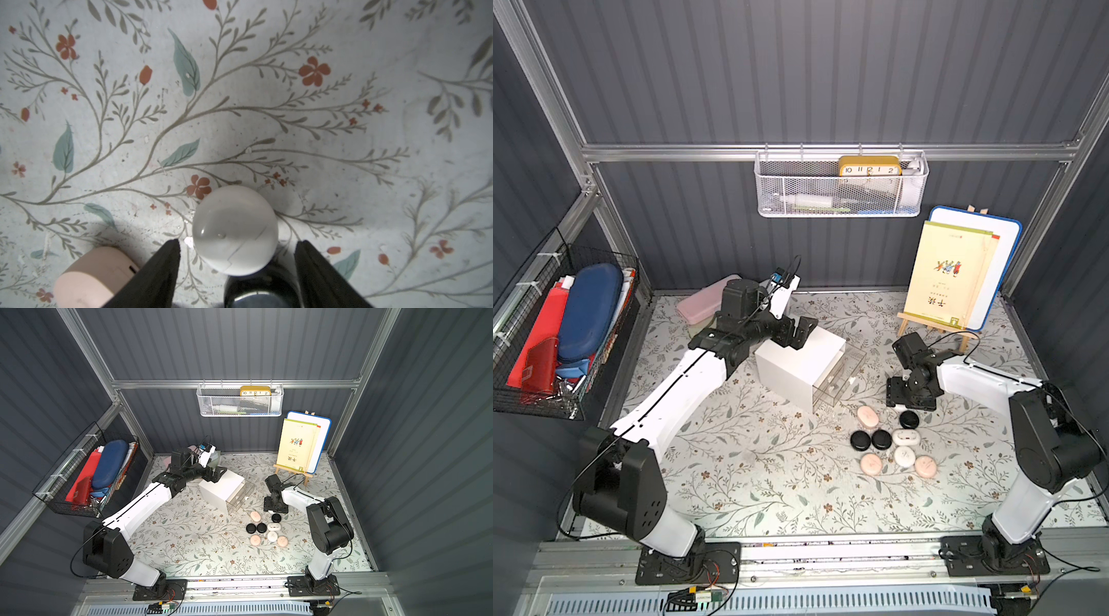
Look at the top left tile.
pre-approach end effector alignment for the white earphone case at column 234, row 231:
left by 0.00 m, then up by 0.01 m
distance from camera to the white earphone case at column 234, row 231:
0.09 m
